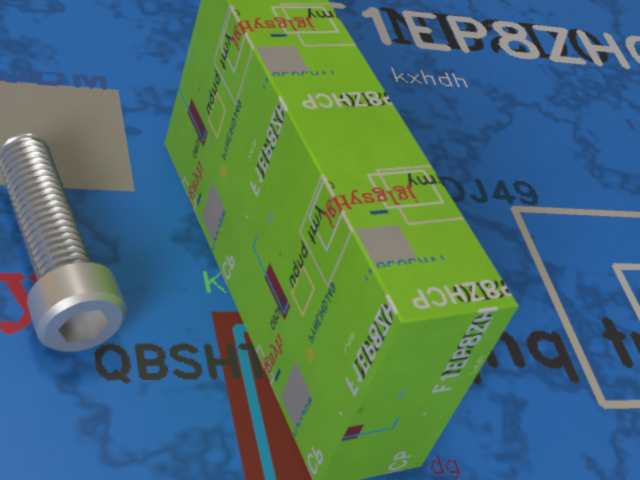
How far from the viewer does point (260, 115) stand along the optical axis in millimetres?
407

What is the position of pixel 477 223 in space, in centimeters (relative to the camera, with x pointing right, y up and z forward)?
(6.9, 0.7, 51.7)

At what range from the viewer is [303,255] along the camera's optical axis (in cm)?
38.7

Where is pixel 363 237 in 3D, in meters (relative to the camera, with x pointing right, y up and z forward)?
(0.013, 0.001, 0.355)

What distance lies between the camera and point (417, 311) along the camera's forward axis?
340 mm

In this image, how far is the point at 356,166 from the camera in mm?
378

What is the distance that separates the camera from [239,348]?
0.429m

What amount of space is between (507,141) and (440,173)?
0.167 feet

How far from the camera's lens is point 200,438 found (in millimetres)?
397

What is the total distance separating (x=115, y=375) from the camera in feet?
1.330

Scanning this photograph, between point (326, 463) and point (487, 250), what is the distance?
6.11 inches

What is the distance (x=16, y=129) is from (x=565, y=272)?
240 millimetres

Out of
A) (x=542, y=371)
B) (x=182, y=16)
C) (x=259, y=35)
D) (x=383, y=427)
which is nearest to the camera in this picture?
(x=383, y=427)

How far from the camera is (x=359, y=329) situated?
1.175 ft

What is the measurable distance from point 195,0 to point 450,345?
283mm

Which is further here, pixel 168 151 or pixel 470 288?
pixel 168 151

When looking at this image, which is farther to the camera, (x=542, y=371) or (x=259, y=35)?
(x=542, y=371)

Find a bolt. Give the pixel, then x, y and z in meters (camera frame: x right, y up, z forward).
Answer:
[58, 253], at (-0.091, -0.005, 0.406)
